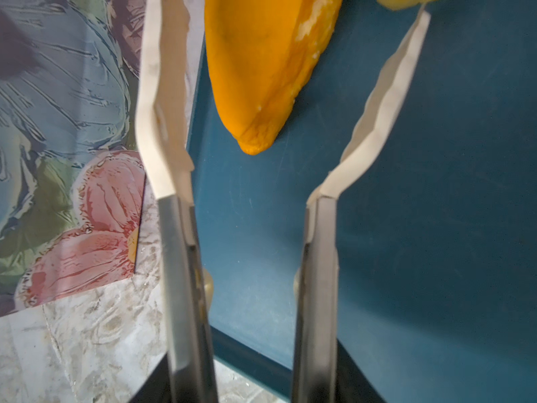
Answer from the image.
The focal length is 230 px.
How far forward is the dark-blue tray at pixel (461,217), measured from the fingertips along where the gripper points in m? 0.030
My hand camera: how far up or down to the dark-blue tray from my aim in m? up by 0.032
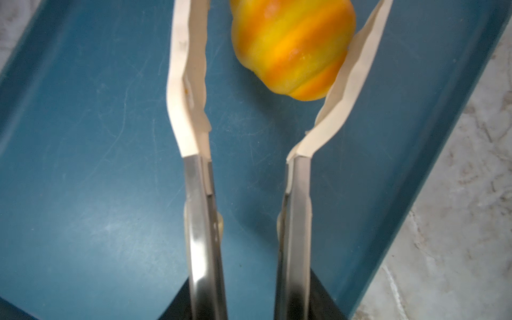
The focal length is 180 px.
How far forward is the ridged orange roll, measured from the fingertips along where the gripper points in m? 0.037
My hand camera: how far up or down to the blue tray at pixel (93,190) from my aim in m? up by 0.014
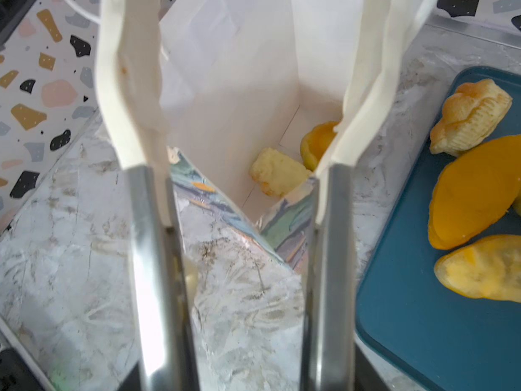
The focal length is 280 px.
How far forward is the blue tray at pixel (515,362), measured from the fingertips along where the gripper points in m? 0.107
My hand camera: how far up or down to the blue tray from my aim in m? down by 0.204
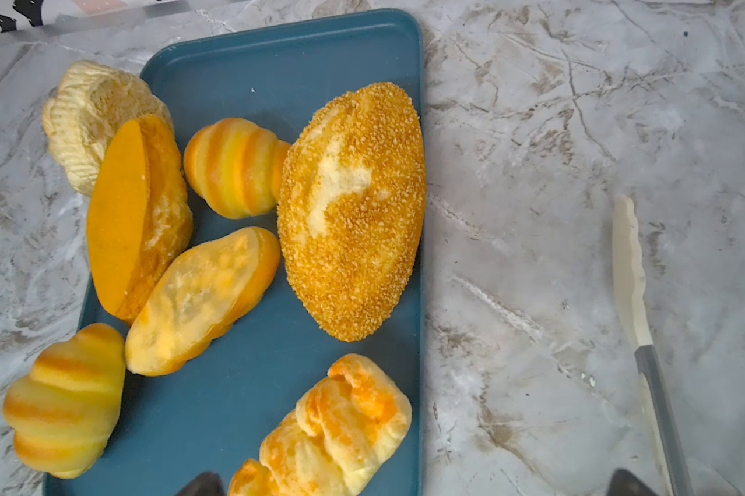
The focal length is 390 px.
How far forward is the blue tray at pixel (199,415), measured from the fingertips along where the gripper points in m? 0.141
